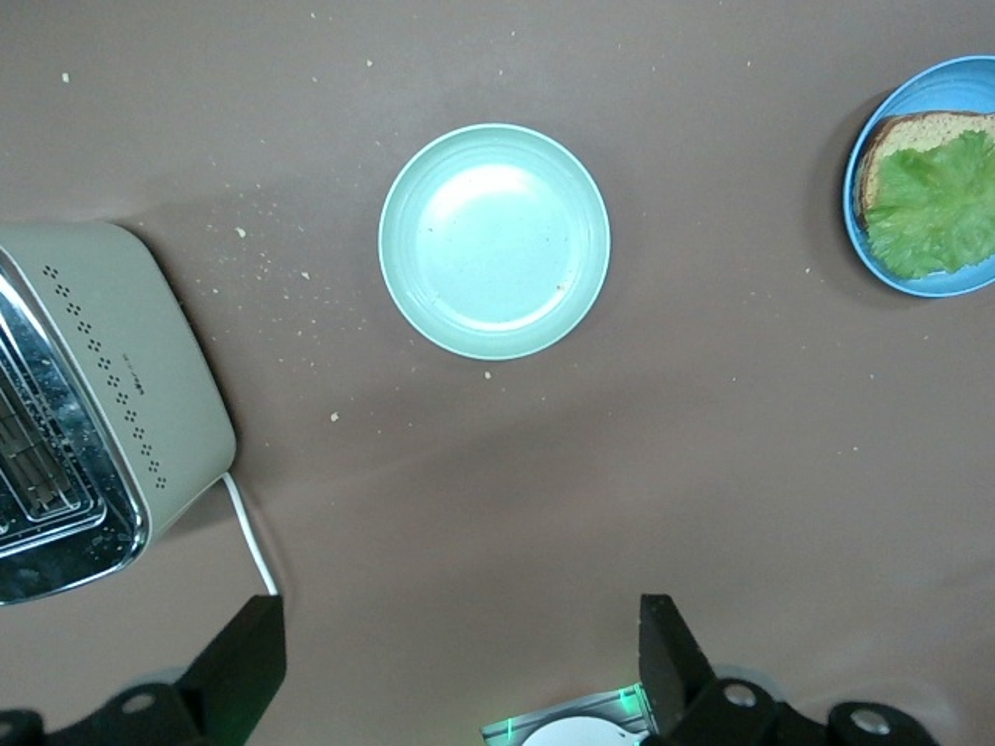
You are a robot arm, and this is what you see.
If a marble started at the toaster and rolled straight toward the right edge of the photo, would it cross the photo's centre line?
yes
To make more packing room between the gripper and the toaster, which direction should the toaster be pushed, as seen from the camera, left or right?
left
